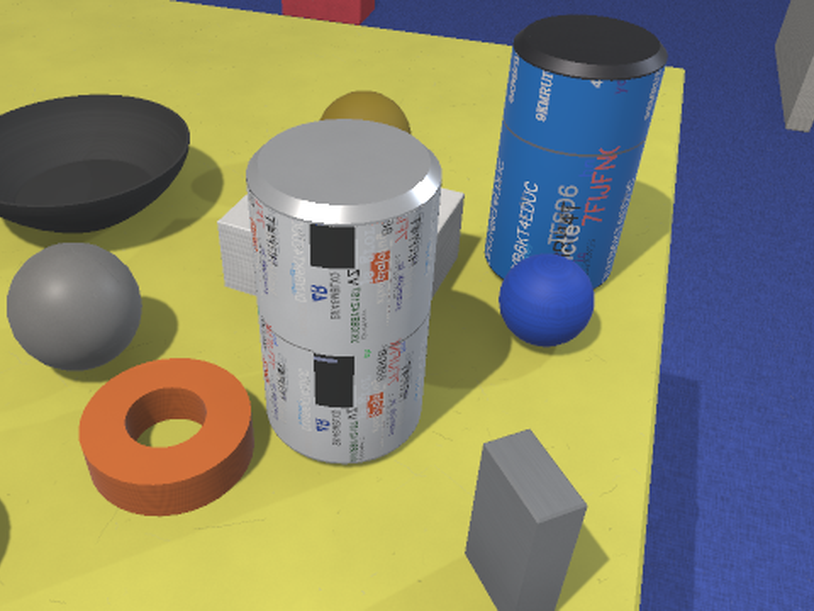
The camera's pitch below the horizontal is 39°.
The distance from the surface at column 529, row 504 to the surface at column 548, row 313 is 5 inches.
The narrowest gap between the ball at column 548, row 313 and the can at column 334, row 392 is 2 inches.
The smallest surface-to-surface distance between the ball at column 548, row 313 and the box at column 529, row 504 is 4 inches.
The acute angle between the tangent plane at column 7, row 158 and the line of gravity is 42°.
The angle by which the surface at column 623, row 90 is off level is 90°.
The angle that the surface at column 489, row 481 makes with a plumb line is 0°.
